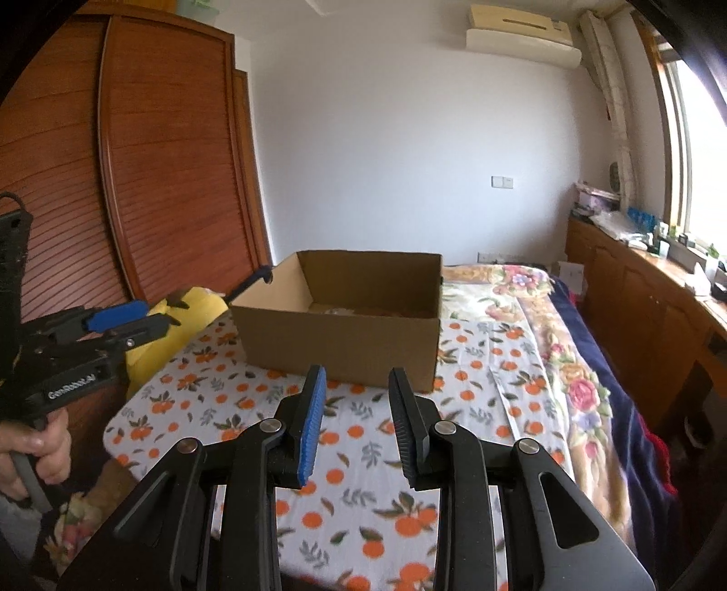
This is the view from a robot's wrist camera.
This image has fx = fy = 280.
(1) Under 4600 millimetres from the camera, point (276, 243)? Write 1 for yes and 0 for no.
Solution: 1
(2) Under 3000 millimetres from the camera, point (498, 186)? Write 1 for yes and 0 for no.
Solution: 1
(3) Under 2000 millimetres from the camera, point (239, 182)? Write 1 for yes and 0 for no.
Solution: 1
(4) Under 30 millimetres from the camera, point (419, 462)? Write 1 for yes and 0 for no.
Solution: 0
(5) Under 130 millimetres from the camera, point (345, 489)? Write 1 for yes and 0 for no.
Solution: 0
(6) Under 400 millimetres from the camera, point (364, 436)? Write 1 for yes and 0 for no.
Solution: 1
